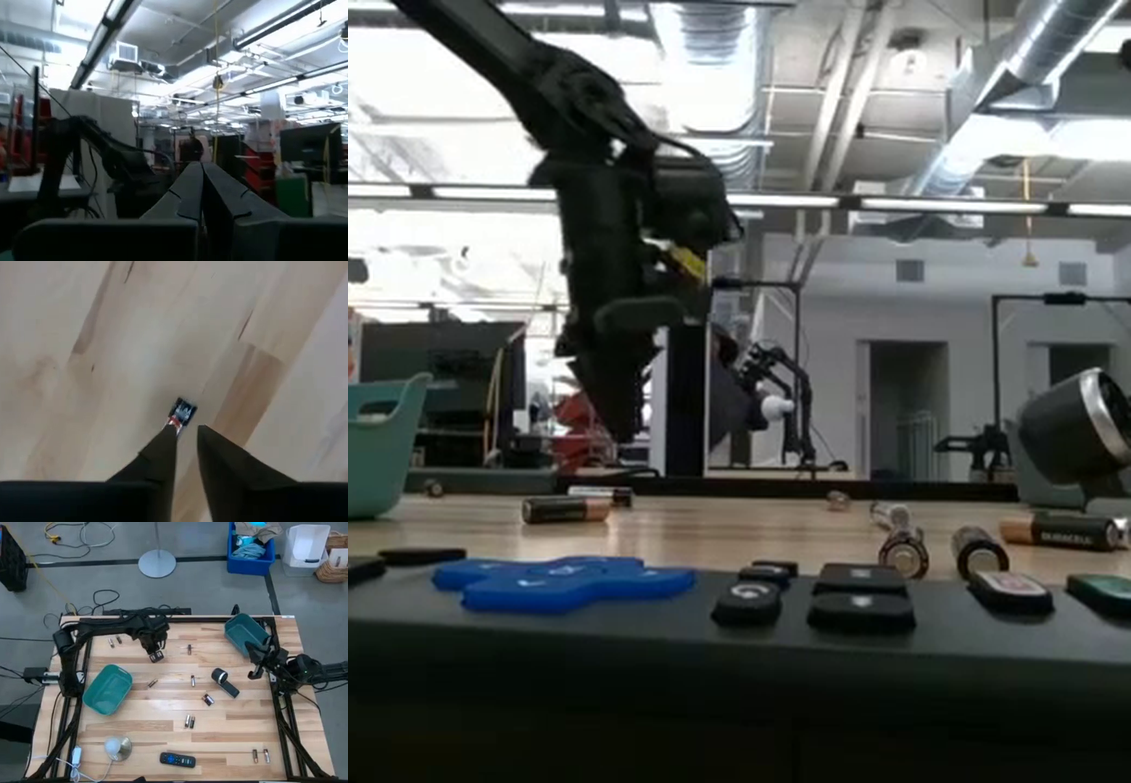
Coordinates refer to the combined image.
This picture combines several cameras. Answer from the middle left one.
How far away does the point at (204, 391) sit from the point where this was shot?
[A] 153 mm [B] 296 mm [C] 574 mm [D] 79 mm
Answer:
A
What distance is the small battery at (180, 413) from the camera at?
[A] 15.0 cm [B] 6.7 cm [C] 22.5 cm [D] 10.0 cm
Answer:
A
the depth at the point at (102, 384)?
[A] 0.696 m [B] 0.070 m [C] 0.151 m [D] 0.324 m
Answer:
C
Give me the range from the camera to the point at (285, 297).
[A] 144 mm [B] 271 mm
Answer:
A
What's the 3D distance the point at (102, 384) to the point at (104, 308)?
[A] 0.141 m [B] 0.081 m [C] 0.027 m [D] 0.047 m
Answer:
D
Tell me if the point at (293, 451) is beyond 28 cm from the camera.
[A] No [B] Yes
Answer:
A
